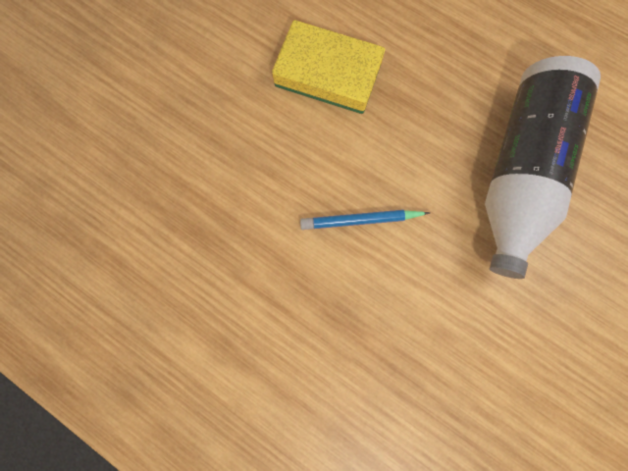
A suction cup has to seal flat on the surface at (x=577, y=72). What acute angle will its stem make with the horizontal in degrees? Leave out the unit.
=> 88
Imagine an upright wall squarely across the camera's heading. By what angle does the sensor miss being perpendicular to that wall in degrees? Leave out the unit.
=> 11
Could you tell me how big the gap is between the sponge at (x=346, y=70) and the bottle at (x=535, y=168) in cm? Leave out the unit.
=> 14.1
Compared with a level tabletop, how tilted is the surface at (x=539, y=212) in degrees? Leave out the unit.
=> 27
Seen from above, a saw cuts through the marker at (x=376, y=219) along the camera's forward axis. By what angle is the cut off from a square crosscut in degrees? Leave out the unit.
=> 5
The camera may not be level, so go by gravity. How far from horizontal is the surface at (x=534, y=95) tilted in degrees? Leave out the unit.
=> 53
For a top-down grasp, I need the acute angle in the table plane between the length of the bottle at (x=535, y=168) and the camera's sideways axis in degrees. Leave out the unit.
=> 70
